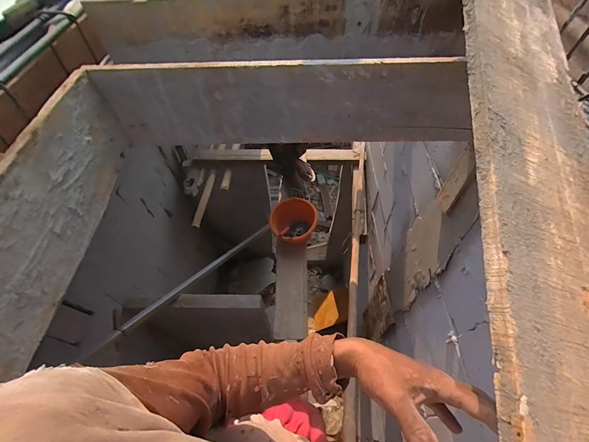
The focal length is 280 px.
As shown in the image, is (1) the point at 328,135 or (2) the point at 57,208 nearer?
(2) the point at 57,208

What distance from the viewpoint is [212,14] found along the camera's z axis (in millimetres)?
527

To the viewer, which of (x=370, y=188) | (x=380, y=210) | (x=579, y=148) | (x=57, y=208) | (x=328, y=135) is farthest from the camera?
(x=370, y=188)

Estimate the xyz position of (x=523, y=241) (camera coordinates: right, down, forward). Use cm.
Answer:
(19.5, 1.7, 24.0)

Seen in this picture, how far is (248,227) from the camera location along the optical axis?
7.527 ft

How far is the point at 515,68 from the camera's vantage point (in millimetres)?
333

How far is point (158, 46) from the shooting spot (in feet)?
1.823

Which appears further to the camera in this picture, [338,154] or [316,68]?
[338,154]

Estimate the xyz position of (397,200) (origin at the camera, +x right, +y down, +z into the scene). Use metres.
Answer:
(0.504, -0.098, 1.390)

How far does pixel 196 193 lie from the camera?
199.4 centimetres

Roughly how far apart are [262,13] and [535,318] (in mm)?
600

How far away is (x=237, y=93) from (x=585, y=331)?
22.10 inches

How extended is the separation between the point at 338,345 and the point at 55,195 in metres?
0.453

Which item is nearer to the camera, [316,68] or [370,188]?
[316,68]

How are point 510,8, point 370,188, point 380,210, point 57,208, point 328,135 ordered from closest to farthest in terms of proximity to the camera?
point 510,8, point 57,208, point 328,135, point 380,210, point 370,188

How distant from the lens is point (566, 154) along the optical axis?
12.28 inches

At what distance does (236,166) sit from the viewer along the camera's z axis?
2036 millimetres

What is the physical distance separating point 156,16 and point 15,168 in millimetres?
358

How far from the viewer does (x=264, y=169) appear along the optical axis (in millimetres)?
2131

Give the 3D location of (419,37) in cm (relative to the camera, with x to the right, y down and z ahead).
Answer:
(25.3, -37.1, 57.3)

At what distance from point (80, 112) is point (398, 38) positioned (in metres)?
0.605

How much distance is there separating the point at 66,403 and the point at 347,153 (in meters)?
1.939

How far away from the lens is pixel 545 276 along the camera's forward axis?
237 millimetres
